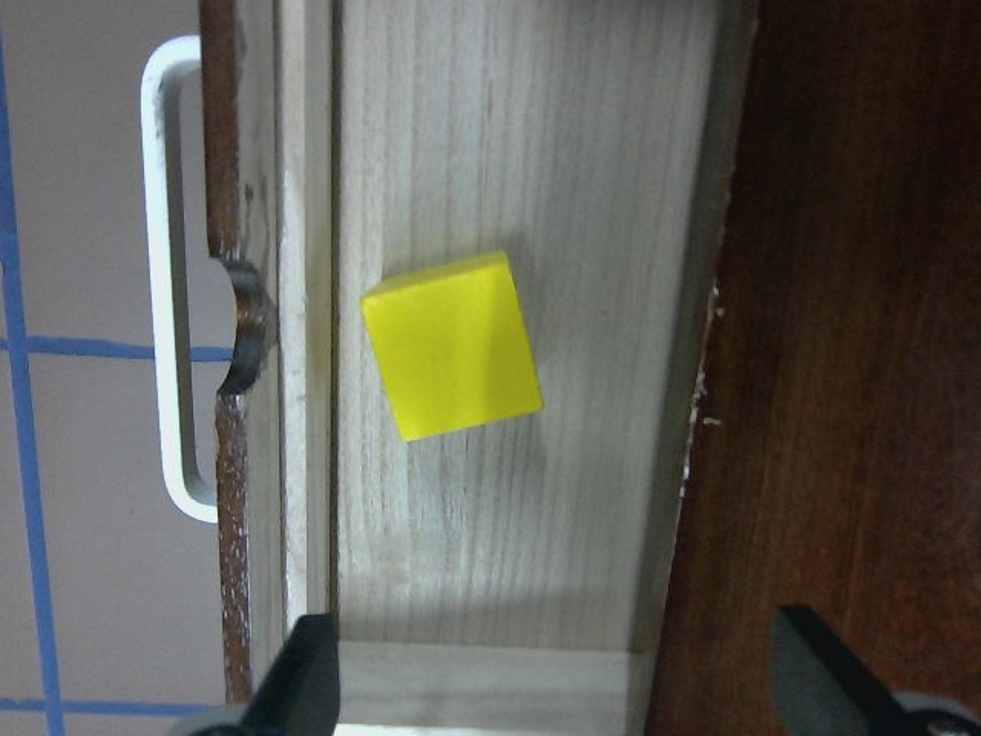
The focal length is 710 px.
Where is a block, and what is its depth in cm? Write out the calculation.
Position in the image: (448, 333)
Edges: (379, 365), (524, 329)
Size in pixels = sqrt((524 - 379)^2 + (365 - 329)^2) = 149 px
Actual size: about 4.9 cm
Depth = focal length * actual size / size in pixels = 710 * 4.9 / 149 = 23.3 cm
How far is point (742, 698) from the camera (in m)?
0.22
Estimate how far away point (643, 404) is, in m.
0.28
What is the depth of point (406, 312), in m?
0.23
